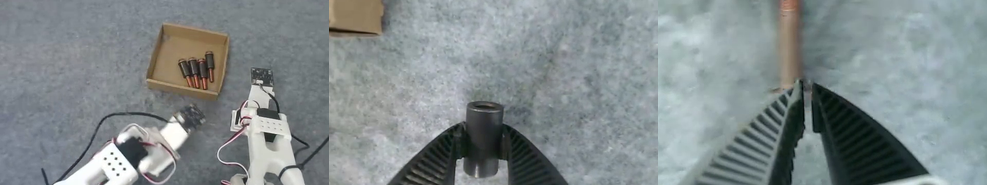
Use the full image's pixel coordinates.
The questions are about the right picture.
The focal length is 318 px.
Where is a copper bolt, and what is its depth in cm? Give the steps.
Position in the image: (788, 19)
Endpoints: (779, 22), (800, 22)
Size in the image = 800 - 779 = 21 px
Real size ~ 1.0 cm
Distance from the camera = focal length * real size / size in the image = 318 * 1.0 / 21 = 15.1 cm
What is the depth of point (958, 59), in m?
0.153
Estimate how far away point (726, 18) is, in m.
0.154
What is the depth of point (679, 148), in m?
0.168
